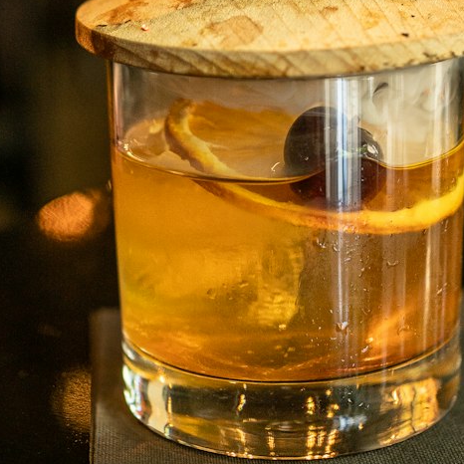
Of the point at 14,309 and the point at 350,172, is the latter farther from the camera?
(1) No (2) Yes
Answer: (1)
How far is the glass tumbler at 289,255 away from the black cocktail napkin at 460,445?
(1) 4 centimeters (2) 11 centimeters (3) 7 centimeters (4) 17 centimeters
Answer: (3)
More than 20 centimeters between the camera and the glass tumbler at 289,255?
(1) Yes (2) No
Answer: (1)
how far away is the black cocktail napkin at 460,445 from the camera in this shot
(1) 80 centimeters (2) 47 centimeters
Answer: (2)
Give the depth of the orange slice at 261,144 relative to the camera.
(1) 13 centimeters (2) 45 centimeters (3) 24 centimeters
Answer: (2)
